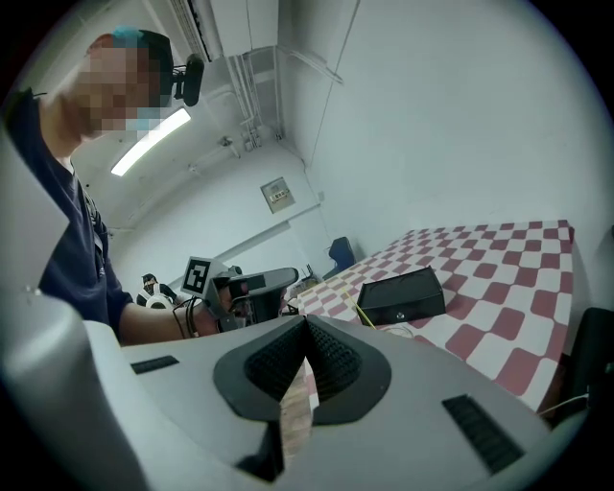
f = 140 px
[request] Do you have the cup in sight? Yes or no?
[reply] No.
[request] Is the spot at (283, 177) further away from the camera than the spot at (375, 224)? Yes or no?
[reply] Yes.
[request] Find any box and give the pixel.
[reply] (402, 295)
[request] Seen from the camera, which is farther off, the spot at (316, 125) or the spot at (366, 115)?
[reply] The spot at (316, 125).
